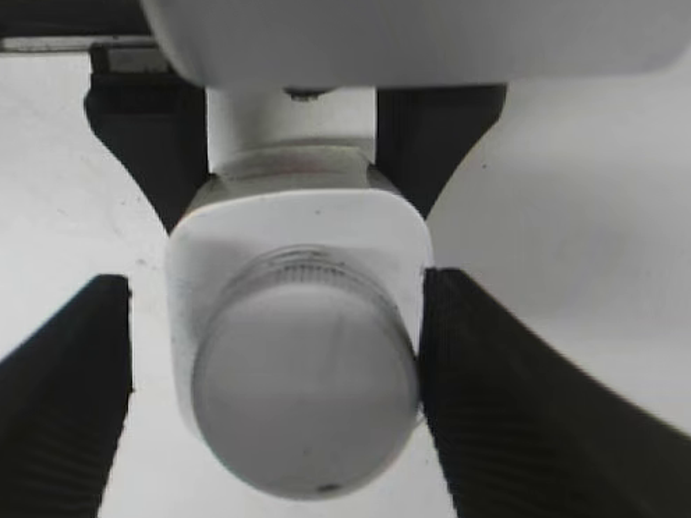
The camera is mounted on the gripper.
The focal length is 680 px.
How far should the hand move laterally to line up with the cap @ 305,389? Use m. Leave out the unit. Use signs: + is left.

-0.005

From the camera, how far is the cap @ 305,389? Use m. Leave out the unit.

0.113

